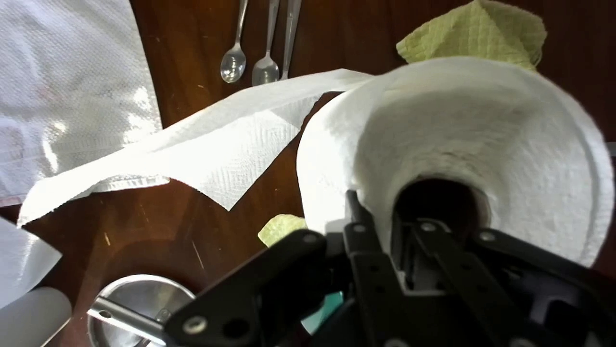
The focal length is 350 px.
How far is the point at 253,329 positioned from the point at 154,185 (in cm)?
46.2

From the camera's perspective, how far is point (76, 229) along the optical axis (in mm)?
516

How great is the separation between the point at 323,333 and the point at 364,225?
53mm

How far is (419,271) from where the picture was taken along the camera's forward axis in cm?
12.0

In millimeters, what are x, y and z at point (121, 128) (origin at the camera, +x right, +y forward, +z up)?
(-258, 481, 64)

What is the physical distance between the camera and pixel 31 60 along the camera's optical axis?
46.0 centimetres

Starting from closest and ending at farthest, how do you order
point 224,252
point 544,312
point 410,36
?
1. point 544,312
2. point 410,36
3. point 224,252

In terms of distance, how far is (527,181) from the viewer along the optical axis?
0.17 m

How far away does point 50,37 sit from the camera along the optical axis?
1.488 ft

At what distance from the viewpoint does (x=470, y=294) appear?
8.7cm

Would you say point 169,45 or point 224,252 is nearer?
point 169,45

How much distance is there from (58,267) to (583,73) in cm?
78.0

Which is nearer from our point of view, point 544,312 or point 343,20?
point 544,312

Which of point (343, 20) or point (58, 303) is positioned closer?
point (343, 20)

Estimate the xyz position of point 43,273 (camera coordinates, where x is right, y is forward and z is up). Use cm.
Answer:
(-39.0, 51.5, -14.1)

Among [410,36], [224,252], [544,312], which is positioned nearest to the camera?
[544,312]

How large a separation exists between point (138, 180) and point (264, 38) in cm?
26.1

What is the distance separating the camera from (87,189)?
1.631 feet

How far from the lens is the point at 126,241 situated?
517 millimetres

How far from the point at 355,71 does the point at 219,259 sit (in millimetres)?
326

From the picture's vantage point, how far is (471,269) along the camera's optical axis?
9.6cm

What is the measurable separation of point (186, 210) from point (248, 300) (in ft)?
1.45

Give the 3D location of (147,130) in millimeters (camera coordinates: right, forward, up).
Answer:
(-222, 482, 62)
